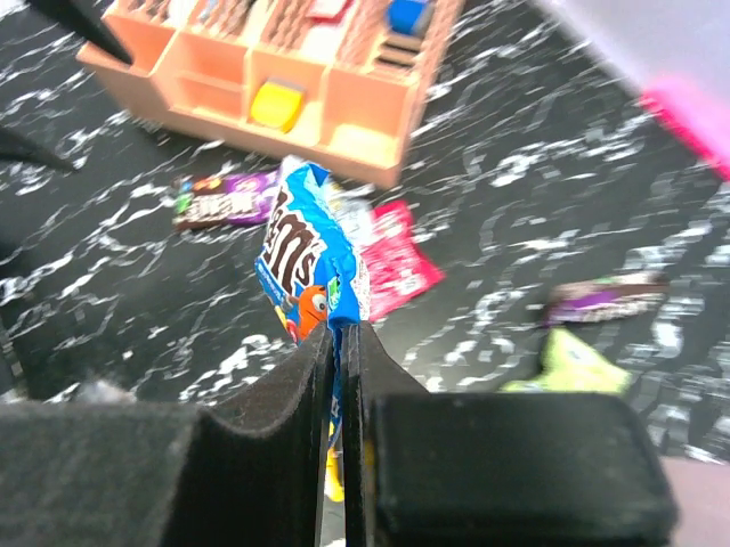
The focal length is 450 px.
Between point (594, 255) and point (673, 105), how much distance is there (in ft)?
0.664

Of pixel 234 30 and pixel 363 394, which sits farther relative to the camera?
pixel 234 30

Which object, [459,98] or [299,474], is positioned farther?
[459,98]

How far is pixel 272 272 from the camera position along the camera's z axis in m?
0.173

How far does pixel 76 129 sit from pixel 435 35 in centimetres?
41.6

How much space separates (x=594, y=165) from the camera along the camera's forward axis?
0.471 m

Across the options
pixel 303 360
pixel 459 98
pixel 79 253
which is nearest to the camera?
pixel 303 360

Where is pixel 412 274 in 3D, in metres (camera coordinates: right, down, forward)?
(0.044, -0.004, 0.430)

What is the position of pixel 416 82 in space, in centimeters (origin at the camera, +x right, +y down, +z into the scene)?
(4.7, -17.9, 41.0)

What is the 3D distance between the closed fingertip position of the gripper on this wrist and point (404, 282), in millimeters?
283

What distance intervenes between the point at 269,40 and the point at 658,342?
0.479 m

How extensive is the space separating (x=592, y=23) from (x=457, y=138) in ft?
0.722

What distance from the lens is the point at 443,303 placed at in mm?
430

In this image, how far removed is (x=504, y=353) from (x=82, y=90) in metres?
0.565

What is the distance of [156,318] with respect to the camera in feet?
1.433

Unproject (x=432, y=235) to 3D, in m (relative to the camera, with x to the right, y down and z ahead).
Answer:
(0.068, -0.043, 0.454)

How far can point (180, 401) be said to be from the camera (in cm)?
41.1

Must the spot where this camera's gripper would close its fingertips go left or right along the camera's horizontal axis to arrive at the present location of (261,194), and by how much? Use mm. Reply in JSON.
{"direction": "left", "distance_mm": 98}

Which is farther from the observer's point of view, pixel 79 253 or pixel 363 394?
pixel 79 253

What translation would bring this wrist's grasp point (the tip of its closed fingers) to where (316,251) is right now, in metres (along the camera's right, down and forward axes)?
(-0.009, -0.026, 0.006)

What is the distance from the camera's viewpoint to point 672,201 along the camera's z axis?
455 mm

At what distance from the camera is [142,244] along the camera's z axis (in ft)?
1.520

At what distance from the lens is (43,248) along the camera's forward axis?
467 millimetres

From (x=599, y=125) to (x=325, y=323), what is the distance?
1.562ft

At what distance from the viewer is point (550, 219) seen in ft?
1.489

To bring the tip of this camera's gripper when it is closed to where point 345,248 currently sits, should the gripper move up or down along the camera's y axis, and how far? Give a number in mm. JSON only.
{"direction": "up", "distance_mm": 27}

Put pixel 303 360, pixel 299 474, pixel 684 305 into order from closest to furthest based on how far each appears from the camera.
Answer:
1. pixel 299 474
2. pixel 303 360
3. pixel 684 305
